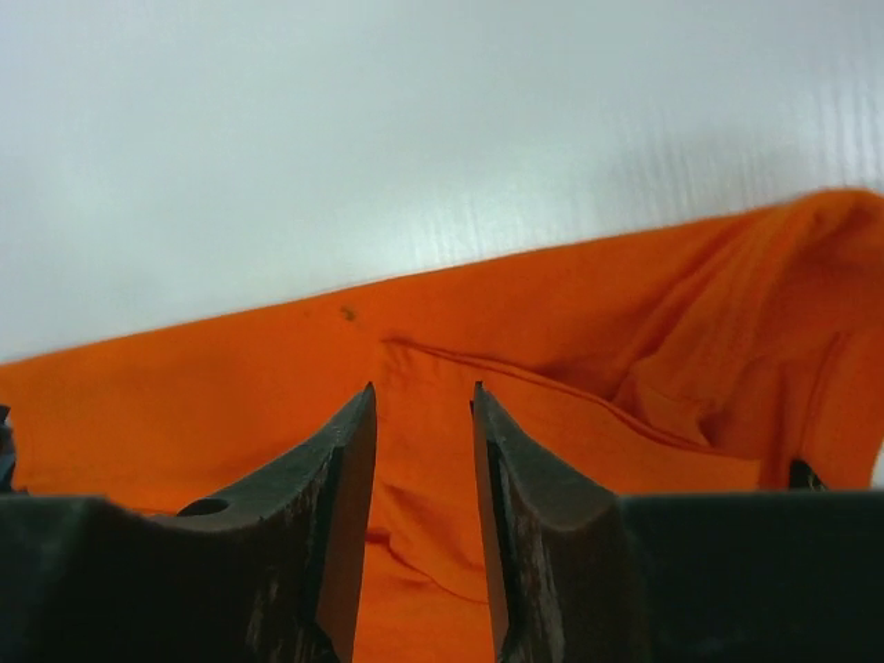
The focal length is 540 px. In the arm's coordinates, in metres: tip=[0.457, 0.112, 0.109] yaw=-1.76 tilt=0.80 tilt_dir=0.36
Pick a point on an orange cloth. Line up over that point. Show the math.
Orange cloth: at (688, 358)
Spot straight below the gripper: (527, 343)
Offset right in the picture ~ 0.061 m
Offset up in the picture ~ 0.002 m
Picture right, in the arm's axes = (cos(yaw), sin(yaw)) = (cos(-1.76), sin(-1.76)) = (-0.188, -0.982)
Picture up, in the arm's axes = (-sin(yaw), cos(yaw)) = (0.982, -0.188)
Move = offset right * picture right + offset up * picture up = 0.061 * (-0.188, -0.982) + 0.002 * (0.982, -0.188) = (-0.010, -0.060) m
New position = tip + move = (0.457, 0.112) + (-0.010, -0.060) = (0.447, 0.052) m
Length of the move = sqrt((-0.010)**2 + (-0.060)**2) = 0.061 m
Lined up before the move (within 0.02 m)? 0.061 >= 0.02, so no
